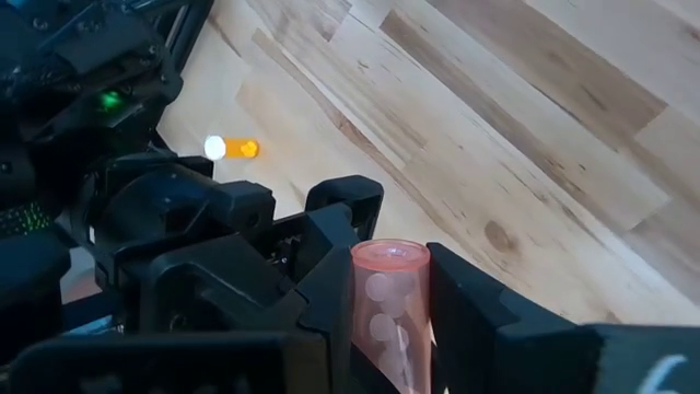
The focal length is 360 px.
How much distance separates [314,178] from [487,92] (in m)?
0.204

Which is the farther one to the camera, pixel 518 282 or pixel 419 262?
pixel 518 282

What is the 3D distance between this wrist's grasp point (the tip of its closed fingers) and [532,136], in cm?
23.7

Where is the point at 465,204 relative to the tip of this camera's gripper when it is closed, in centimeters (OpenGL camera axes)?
(8.9, 1.3, -21.6)

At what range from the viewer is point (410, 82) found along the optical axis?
13.27 inches

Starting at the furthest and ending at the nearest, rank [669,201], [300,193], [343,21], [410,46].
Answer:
1. [300,193]
2. [343,21]
3. [410,46]
4. [669,201]

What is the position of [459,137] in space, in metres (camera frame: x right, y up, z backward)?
(0.093, 0.055, -0.321)

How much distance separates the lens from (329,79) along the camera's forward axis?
382 mm

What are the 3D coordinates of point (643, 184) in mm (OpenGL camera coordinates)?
(211, 10, -258)

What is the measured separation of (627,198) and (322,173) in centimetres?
28.1

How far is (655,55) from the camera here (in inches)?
9.69

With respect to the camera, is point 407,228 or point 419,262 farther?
point 407,228

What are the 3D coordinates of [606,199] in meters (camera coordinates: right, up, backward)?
(0.193, -0.001, -0.271)

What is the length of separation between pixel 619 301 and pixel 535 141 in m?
0.142

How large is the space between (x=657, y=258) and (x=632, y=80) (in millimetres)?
133

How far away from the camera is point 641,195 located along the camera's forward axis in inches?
10.22

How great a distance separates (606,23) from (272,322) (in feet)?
1.041

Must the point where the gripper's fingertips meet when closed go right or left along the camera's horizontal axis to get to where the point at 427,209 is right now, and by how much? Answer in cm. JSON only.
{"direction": "right", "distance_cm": 5.7}

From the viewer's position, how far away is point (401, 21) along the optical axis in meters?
0.334

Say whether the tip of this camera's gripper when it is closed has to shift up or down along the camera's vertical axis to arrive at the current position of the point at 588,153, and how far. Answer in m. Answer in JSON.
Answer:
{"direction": "up", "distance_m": 0.053}

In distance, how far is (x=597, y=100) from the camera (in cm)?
26.5

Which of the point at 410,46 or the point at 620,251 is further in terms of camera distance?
the point at 410,46

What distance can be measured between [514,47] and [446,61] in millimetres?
57

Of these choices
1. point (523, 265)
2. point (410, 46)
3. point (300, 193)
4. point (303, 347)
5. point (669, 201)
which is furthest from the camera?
point (300, 193)

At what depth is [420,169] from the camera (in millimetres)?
343

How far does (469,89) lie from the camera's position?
311 millimetres

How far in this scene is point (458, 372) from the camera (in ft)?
0.246
